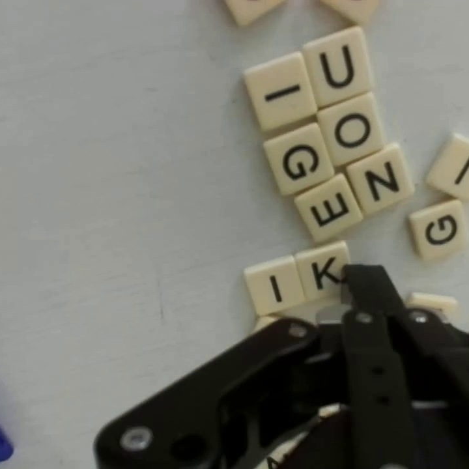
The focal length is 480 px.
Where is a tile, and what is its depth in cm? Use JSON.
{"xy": [276, 80], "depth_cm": 14.4}
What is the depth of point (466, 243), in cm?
17.9
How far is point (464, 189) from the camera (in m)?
0.17
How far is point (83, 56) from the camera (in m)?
0.14
